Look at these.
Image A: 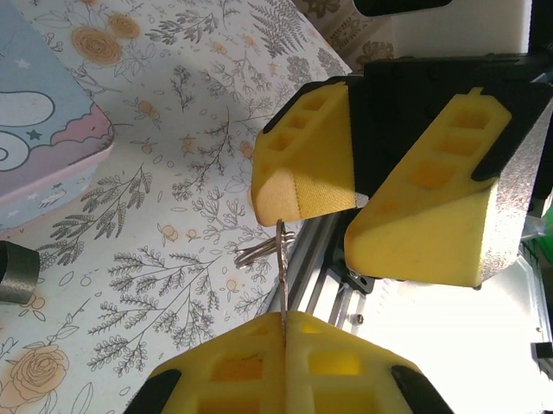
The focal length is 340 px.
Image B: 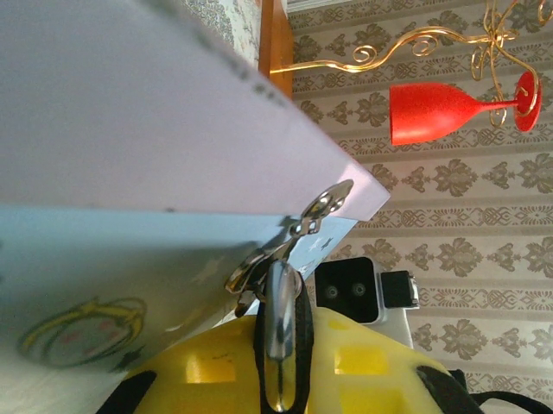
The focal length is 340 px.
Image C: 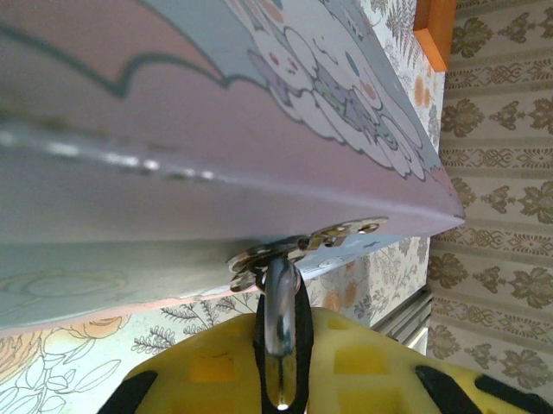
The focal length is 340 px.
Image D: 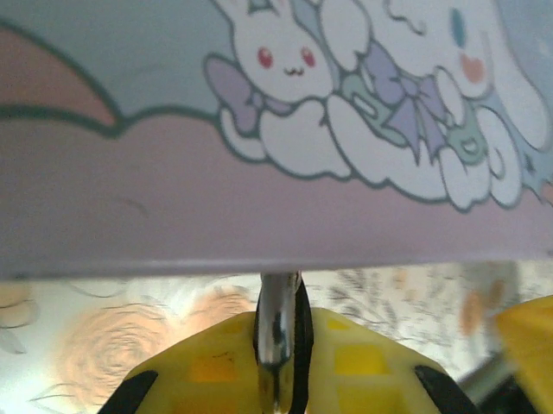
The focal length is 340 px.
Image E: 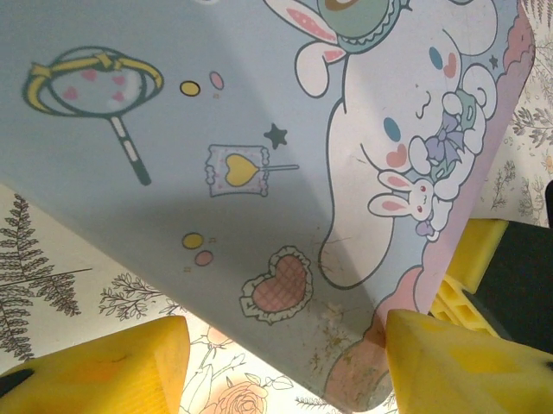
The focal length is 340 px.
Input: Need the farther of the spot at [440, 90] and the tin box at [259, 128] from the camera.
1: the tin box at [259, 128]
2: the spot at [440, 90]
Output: 2
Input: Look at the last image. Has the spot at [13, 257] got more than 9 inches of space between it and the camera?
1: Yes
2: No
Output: 2
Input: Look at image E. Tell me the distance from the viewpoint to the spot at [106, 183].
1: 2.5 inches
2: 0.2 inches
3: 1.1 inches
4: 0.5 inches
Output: 1
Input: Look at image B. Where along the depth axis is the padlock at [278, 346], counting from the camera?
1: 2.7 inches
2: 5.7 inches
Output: 1
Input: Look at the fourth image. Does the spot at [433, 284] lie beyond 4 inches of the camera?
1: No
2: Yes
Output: 2
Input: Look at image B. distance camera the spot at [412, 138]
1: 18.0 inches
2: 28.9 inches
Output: 1
